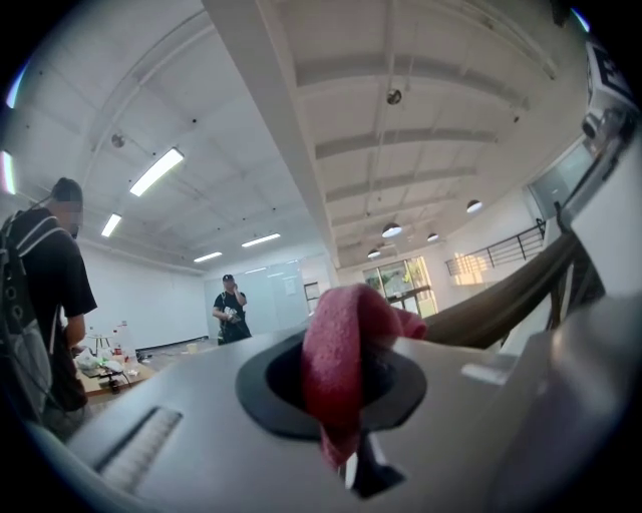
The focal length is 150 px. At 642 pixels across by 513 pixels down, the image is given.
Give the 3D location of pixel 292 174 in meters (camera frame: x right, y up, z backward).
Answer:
(-0.278, 0.686, -1.275)

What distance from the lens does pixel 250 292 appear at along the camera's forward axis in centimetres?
490.7

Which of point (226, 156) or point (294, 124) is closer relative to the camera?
point (294, 124)

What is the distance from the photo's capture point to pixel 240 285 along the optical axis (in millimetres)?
5039

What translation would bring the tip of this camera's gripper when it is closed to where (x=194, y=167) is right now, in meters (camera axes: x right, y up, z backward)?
(-2.527, 1.667, -2.082)

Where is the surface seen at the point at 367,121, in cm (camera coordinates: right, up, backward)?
(83.9, 242.2, -226.7)

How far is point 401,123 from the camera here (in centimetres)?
233.2

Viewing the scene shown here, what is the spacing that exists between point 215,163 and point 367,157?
3.29 m

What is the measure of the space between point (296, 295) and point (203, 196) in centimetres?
382.8

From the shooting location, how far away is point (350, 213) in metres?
5.30

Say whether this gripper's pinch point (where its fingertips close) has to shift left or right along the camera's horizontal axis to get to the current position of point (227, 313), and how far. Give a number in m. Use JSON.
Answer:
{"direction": "left", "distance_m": 1.358}

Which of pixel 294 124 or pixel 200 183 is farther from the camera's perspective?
pixel 200 183

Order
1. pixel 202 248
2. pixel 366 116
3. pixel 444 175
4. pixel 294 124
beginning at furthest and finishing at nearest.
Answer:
pixel 202 248, pixel 444 175, pixel 366 116, pixel 294 124

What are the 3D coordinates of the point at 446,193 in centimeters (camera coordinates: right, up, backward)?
(507.2, 230.9, -494.5)

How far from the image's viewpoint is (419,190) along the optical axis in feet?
15.05

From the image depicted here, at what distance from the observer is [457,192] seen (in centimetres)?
478.5

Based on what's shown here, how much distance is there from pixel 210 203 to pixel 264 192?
58.13 inches

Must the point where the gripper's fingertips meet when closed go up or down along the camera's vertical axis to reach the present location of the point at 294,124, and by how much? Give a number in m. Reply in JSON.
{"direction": "up", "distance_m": 0.887}

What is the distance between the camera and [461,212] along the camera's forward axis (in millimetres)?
4934

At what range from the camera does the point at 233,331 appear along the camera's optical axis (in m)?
1.83

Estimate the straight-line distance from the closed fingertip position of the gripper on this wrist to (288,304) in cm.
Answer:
496.3

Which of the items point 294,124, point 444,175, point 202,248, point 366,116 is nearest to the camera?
point 294,124

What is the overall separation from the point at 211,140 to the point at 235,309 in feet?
9.22

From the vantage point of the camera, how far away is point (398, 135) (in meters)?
2.63

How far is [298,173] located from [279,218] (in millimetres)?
3337

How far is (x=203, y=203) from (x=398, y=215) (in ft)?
22.78

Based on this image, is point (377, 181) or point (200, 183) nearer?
point (200, 183)
